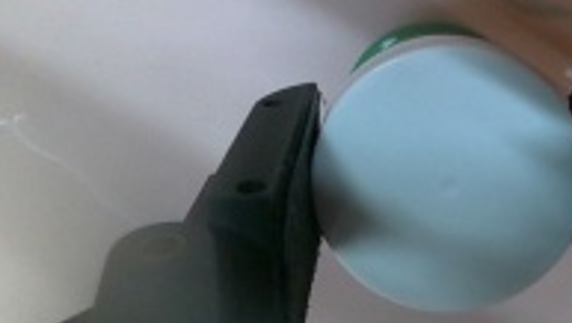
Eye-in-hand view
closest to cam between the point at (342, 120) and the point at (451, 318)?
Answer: The point at (342, 120) sits closer.
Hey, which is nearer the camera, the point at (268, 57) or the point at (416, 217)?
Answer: The nearer one is the point at (416, 217).
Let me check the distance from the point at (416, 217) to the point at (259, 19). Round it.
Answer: Just about 0.09 meters.
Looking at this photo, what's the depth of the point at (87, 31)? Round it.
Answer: That's 0.17 meters.
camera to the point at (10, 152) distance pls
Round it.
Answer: It's about 0.18 meters away.
